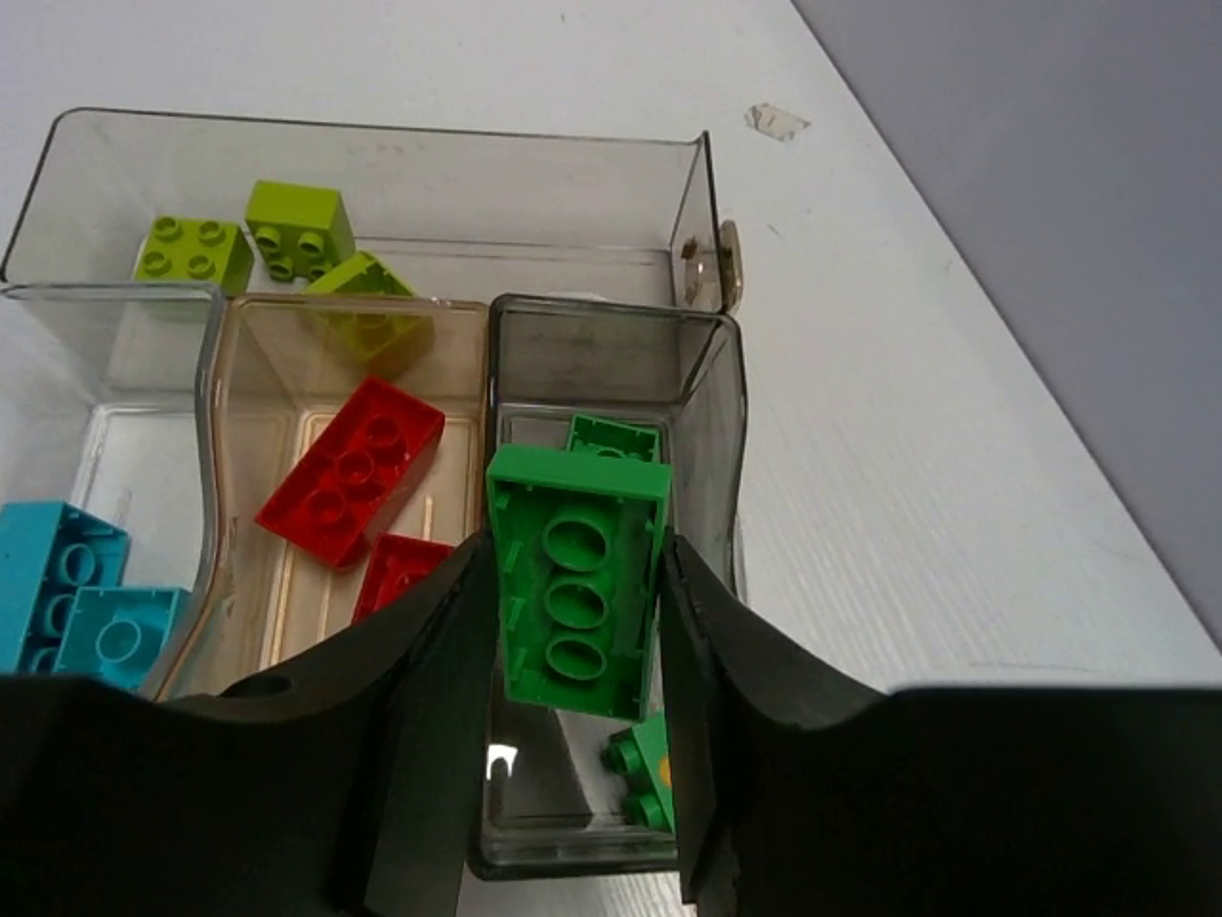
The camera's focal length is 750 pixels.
Query: Sweeping your eyes across the image from right to left, which do you reach first, the red lego located at (350,486) or the green brick located at (579,516)?
Result: the green brick
Query: If a robot correctly reported which side of the red lego located at (350,486) the green brick located at (579,516) is on, what did it report, right or left?
Result: right
